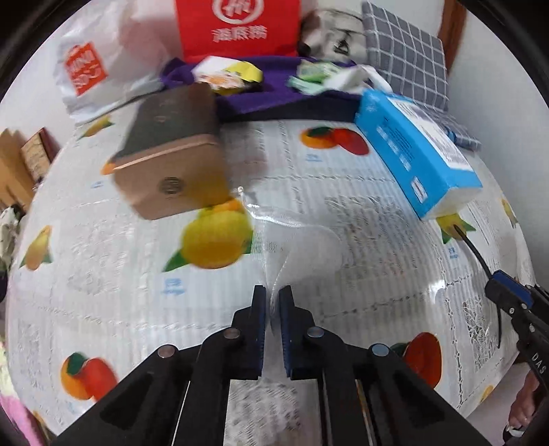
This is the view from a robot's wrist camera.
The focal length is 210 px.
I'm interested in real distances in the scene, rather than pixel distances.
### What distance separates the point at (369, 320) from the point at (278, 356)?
Best guess: 0.067 meters.

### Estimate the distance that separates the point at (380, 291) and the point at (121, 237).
Close to 0.213 meters.

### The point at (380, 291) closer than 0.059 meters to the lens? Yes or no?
no

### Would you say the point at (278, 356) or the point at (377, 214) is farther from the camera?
Farther: the point at (377, 214)

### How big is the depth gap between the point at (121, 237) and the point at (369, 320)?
It's 0.022 meters farther away.

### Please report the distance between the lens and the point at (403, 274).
Around 0.143 meters.

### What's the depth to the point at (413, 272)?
0.143 meters from the camera.

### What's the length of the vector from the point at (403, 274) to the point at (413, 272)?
approx 0.012 meters

